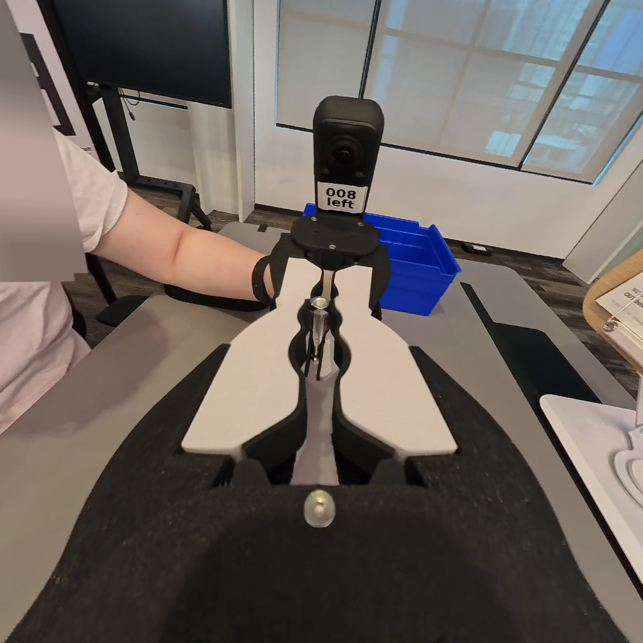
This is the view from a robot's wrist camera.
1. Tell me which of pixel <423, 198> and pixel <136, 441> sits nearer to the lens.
It looks like pixel <136, 441> is nearer.
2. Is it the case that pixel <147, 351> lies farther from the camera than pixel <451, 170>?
no
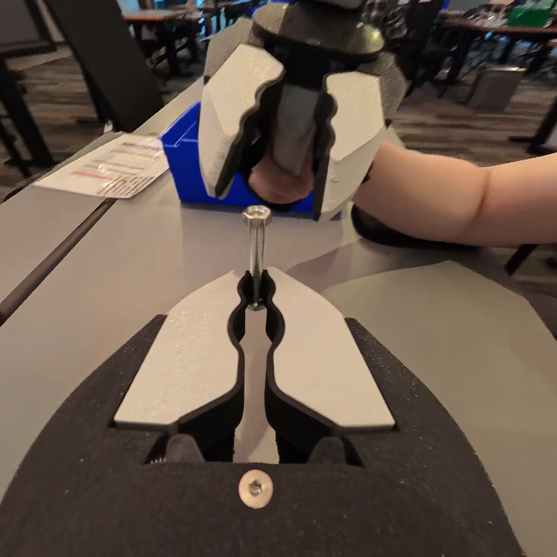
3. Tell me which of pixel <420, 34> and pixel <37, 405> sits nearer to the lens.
It looks like pixel <37, 405> is nearer.
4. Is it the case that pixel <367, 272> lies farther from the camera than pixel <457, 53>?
no
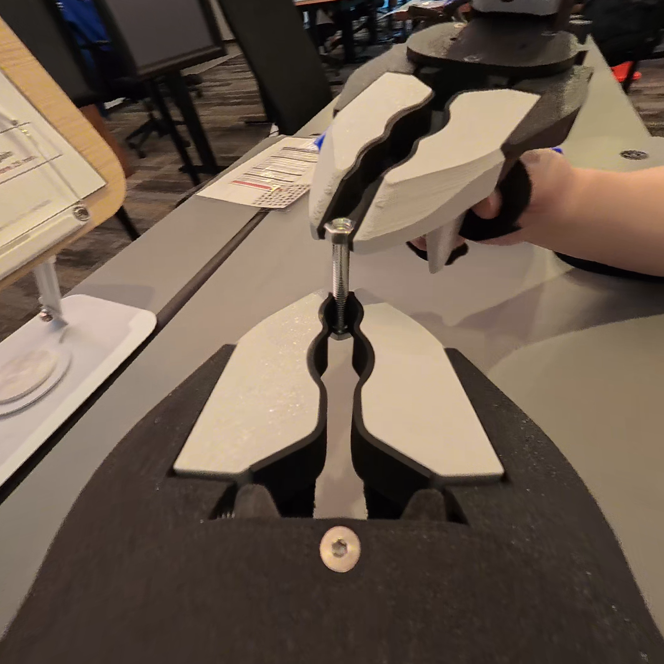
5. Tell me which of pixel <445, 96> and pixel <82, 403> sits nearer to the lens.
It looks like pixel <445, 96> is nearer.
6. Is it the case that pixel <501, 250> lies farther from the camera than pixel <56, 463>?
yes
